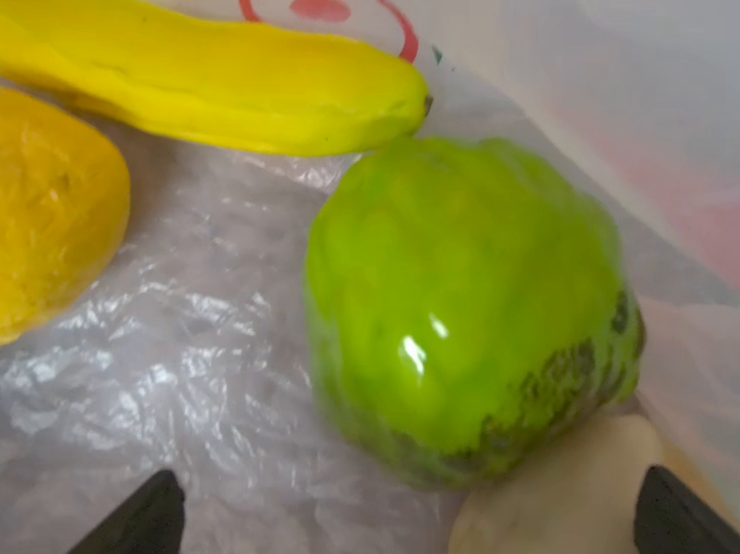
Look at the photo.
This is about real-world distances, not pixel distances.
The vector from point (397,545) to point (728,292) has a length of 13.8 centimetres.
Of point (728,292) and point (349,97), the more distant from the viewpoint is point (728,292).
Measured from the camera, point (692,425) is 16.3 centimetres away.
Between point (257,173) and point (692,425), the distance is 16.4 centimetres.
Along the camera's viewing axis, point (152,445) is 15.3 centimetres out.
